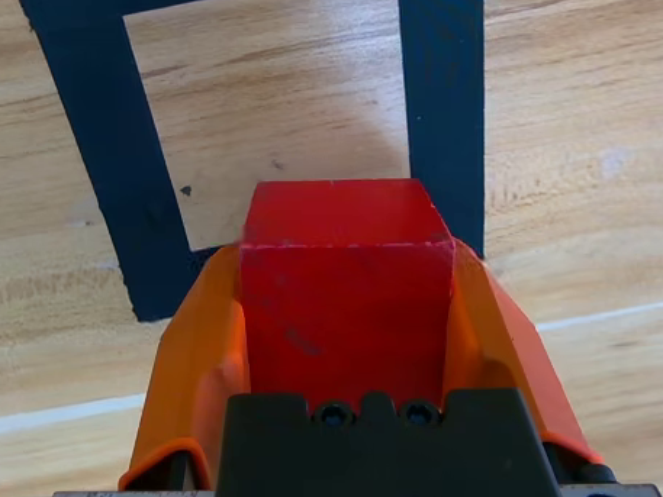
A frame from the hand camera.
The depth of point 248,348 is 116 mm.
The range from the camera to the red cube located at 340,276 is 110 mm.
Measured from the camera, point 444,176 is 153 mm away.
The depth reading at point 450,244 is 110 mm.
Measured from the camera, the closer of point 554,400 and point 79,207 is point 554,400.
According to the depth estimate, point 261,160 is 144 mm from the camera.
